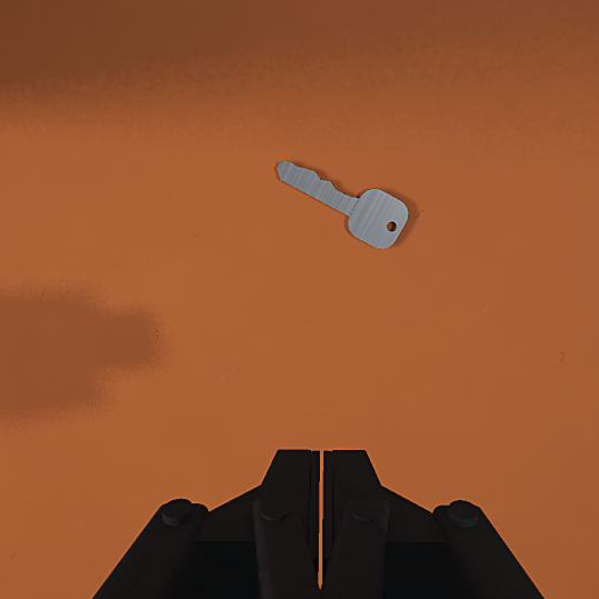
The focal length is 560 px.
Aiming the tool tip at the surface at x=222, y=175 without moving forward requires 1.5 in left and 1.9 in up.
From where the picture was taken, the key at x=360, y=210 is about 8.5 in away.
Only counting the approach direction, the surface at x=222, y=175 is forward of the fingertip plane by 4.9 in.
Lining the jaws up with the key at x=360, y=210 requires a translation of 0.6 in right and 1.4 in up.
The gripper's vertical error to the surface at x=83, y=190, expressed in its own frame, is 1.7 in up.
